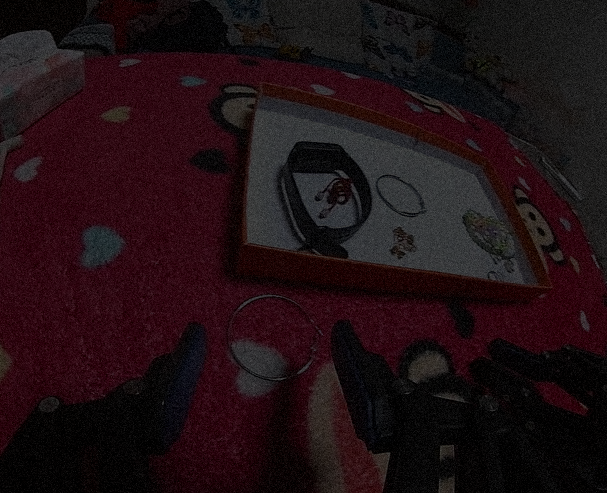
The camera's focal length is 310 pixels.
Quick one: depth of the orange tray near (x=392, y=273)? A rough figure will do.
The camera is separated from the orange tray near (x=392, y=273) by 18 centimeters.

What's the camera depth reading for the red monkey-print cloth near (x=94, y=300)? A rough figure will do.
Seen from the camera, the red monkey-print cloth near (x=94, y=300) lies at a depth of 14 centimeters.

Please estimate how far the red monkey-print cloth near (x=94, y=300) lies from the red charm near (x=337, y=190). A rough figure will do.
Going straight from the red monkey-print cloth near (x=94, y=300) to the red charm near (x=337, y=190) covers 18 centimeters.

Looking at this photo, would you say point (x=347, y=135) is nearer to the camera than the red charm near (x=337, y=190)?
nope

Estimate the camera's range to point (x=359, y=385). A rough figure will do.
From the look of it, point (x=359, y=385) is 8 centimeters from the camera.

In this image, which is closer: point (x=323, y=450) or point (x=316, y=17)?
Of the two, point (x=323, y=450) and point (x=316, y=17), the one nearest the camera is point (x=323, y=450).

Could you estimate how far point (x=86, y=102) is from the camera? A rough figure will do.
Point (x=86, y=102) lies at roughly 24 centimeters from the camera.

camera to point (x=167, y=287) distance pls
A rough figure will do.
The z-distance from the camera to point (x=167, y=287) is 16 centimeters.

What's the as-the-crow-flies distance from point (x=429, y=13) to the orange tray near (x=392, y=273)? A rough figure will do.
Measured point to point, point (x=429, y=13) and the orange tray near (x=392, y=273) are 310 centimeters apart.

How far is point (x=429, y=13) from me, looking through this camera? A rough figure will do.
Seen from the camera, point (x=429, y=13) lies at a depth of 205 centimeters.

